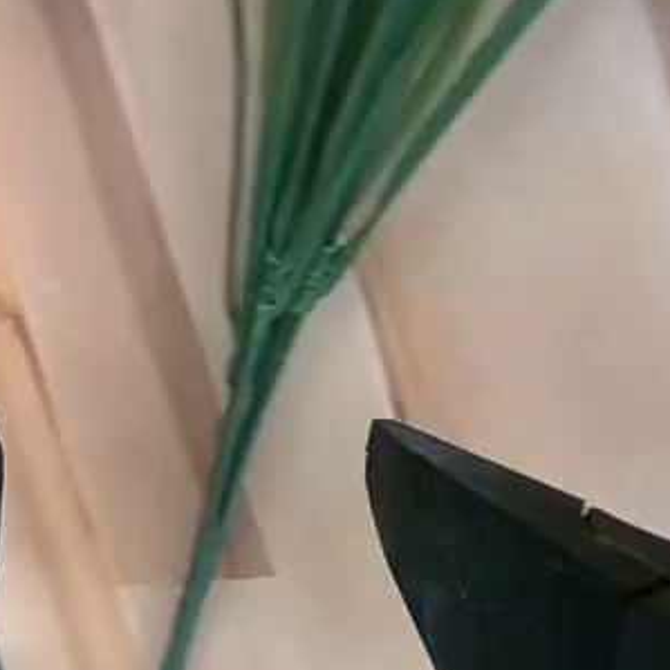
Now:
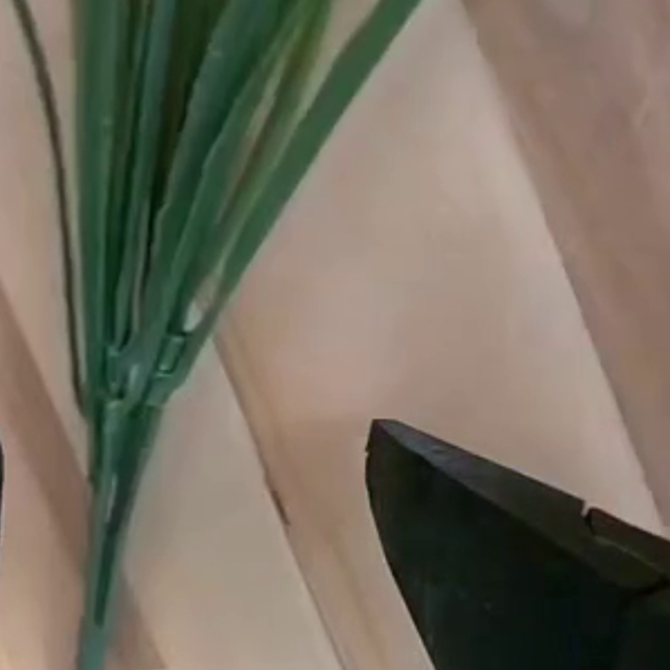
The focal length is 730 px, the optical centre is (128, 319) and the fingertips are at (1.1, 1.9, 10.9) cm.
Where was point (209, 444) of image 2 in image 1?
[342, 355]
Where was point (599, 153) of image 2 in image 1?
out of view
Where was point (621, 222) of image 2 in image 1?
out of view
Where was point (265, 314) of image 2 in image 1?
[409, 246]
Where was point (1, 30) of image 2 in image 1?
out of view
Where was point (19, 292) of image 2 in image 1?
[171, 212]
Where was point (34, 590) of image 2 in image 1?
[154, 495]
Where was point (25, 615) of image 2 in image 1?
[144, 517]
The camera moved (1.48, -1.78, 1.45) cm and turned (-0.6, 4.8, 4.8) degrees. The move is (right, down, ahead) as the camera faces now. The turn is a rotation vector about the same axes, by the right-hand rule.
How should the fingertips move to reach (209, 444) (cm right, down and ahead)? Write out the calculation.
Same point in image 1: (342, 355)
Lens distortion: small
Corrected for the turn = (342, 355) rotated by (0.6, -4.8, -4.8) degrees = (279, 332)
Parallax in y = 332 − 444 = -112 px
Pixels from centre = 332 − 319 = 13 px
Depth = (focal length × move down − pixels from centre × move ahead) / parallax = (730 × (-1.78) − 13 × 1.45) / (-112) = (-1299.4 − 18.85) / (-112) = -1318.25 / (-112) = 11.8 cm
Right of the camera = (x − centre x) × depth / focal length = (209 − 128) × 11.8 / 730 = 1.3 cm
Down from the camera = (y − centre y) × depth / focal length = (444 − 319) × 11.8 / 730 = 2.0 cm
From the fingertips = (right, down, depth) − fingertips = (1.3, 2.0, 11.8) − (1.1, 1.9, 10.9) = (0.2, 0.1, 0.9) cm
Between the fingers? maybe
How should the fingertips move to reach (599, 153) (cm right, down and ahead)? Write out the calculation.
Same point in image 1: out of view, so can't triangulate
Depth by eye ≈ 9.0 cm
Right of the camera = (x − centre x) × depth / focal length = (599 − 128) × 9.0 / 730 = 5.8 cm
Down from the camera = (y − centre y) × depth / focal length = (153 − 319) × 9.0 / 730 = -2.0 cm
From the fingertips = (right, down, depth) − fingertips = (5.8, -2.0, 9.0) − (1.1, 1.9, 10.9) = (4.7, -3.9, -1.9) cm
Between the fingers? no
